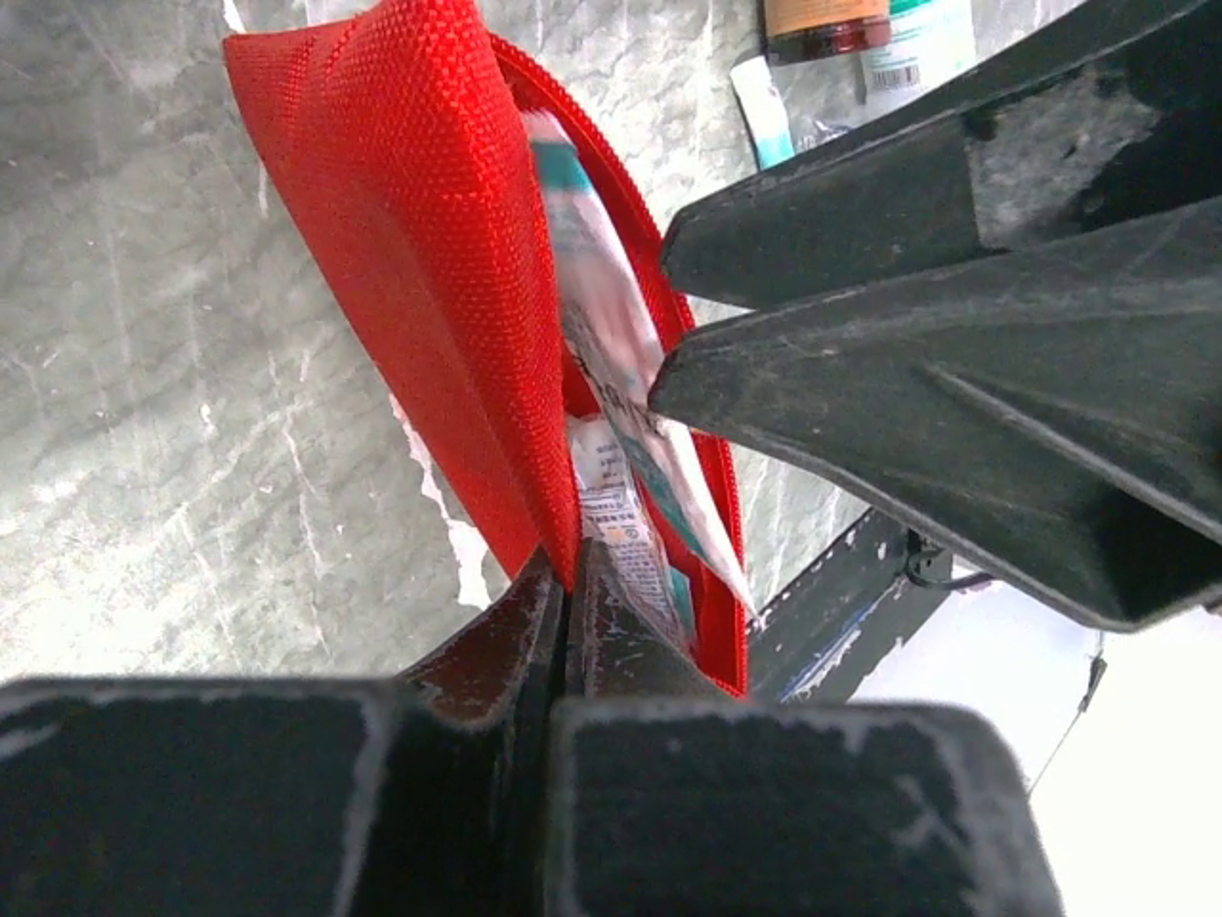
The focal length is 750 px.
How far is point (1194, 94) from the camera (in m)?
0.097
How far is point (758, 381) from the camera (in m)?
0.102
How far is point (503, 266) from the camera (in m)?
0.089
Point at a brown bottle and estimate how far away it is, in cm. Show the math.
Location: (808, 29)
Edges: (766, 32), (890, 32)
Apparent size = 890 - 766 = 124 px
Physical size ≈ 4.5 cm
Depth = focal length · physical size / apparent size = 750 · 4.5 / 124 = 27.2 cm
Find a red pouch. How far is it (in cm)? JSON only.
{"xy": [379, 115], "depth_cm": 8.8}
